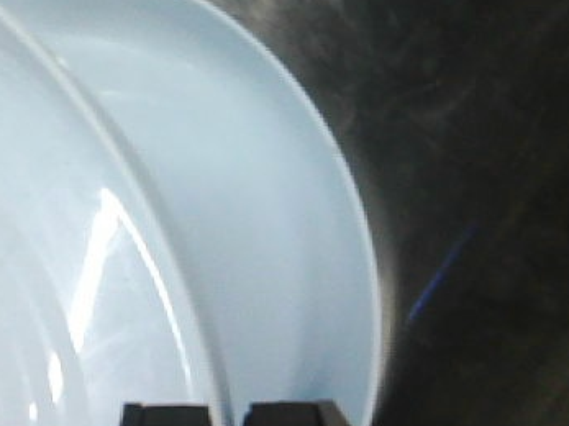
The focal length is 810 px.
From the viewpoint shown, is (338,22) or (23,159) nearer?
(23,159)

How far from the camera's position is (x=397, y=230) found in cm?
20.8

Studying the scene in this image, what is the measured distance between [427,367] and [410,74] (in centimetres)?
7.4

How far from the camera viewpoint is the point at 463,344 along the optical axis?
20.4 centimetres

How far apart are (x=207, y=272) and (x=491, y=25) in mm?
96

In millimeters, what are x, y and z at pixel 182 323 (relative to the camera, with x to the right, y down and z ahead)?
(-17, 19, 135)

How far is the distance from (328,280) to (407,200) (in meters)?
0.029

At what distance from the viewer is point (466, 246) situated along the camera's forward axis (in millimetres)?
205

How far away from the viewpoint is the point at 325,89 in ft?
0.700

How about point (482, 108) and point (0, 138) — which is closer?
point (0, 138)

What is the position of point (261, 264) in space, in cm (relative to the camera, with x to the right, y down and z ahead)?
(-0.6, 1.4, 21.4)

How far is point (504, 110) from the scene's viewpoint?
0.205 m

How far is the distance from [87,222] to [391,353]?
0.099m

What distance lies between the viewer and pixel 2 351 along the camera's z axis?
141mm

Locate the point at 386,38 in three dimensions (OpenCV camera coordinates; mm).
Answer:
(26, -45, 212)

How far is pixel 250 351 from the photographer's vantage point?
0.703ft

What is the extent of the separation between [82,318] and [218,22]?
0.110 meters

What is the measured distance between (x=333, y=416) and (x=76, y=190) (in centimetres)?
5.9

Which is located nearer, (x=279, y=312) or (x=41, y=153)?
(x=41, y=153)

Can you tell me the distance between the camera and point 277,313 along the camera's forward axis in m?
0.213

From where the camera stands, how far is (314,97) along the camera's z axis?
0.214 meters
